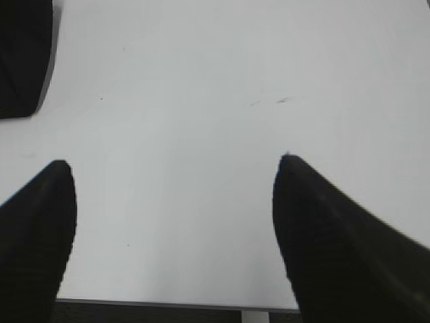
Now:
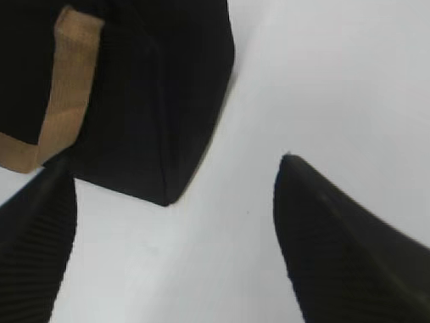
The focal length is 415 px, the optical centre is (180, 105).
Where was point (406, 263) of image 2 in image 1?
on the gripper
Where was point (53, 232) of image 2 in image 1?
on the gripper
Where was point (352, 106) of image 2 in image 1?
[183, 2]
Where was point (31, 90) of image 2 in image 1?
out of view
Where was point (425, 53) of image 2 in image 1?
out of view
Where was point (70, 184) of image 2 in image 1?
on the gripper
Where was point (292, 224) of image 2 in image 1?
on the gripper
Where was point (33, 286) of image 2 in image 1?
on the gripper
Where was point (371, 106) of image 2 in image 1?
out of view
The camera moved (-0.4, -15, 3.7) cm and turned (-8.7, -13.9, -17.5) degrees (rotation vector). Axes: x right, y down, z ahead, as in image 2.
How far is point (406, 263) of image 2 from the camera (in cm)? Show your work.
In image 1: it moves with the camera, so can't triangulate
Depth by eye ≈ 7.0 cm
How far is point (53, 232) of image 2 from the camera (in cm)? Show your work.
In image 1: it moves with the camera, so can't triangulate
Depth by eye ≈ 10.1 cm
